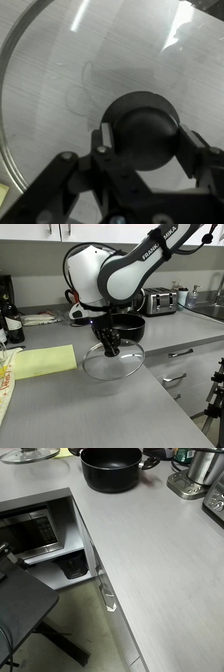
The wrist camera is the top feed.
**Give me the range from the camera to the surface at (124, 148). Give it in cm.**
15.5

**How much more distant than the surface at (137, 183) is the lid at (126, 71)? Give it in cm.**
19.1

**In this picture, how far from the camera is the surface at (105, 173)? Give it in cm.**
10.3

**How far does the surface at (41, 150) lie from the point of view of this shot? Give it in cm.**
27.9

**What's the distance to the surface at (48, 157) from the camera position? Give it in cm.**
28.1

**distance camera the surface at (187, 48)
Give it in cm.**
28.9

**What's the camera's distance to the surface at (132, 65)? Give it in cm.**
28.5

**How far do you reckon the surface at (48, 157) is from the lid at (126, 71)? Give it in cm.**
14.4

